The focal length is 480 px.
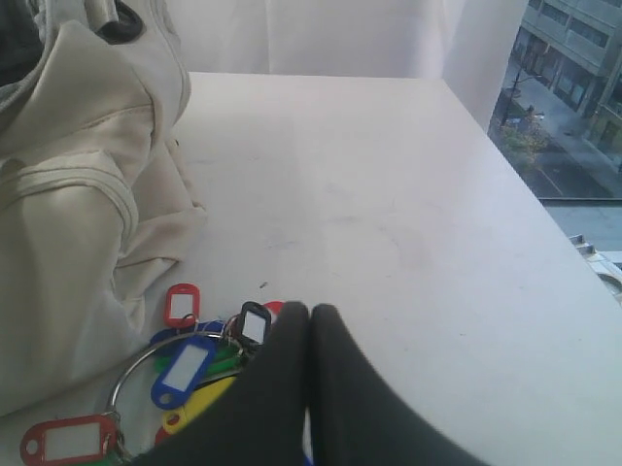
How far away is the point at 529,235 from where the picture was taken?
0.422 metres

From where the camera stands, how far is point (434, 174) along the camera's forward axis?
1.638 ft

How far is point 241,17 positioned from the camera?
728 mm

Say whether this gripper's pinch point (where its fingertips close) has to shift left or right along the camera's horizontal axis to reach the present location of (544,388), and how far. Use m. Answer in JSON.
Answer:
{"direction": "right", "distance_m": 0.145}

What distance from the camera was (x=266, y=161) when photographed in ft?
1.665

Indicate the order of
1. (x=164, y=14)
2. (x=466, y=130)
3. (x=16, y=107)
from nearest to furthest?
(x=16, y=107)
(x=164, y=14)
(x=466, y=130)

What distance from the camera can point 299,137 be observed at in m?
0.556

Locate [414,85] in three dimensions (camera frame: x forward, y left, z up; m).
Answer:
(0.702, -0.153, 0.185)

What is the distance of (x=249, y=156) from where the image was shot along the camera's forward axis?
514mm

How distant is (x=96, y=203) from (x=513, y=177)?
413 millimetres

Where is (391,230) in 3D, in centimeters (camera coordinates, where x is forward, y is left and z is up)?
(41.9, -7.1, -1.6)

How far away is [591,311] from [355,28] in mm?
552

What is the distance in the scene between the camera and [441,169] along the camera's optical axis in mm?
507

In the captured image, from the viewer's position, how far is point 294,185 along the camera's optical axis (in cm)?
47.0

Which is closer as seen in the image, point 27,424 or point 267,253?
point 27,424

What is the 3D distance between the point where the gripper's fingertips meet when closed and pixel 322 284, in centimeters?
24.2

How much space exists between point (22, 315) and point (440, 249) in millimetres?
300

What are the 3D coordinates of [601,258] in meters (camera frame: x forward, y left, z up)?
(1.381, -0.832, -0.133)

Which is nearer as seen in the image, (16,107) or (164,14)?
(16,107)

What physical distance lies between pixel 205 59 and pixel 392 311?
1.863 feet

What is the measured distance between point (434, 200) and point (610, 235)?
5.042ft

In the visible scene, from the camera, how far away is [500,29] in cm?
74.4

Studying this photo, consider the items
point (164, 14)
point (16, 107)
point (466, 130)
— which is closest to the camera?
point (16, 107)

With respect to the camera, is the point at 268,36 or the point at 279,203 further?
the point at 268,36

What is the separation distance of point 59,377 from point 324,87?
0.526m

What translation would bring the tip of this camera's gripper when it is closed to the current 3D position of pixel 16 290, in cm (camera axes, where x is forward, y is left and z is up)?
(11.0, 13.9, -0.6)

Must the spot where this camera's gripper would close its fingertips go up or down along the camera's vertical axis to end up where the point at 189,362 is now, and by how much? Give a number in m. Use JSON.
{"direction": "down", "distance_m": 0.057}
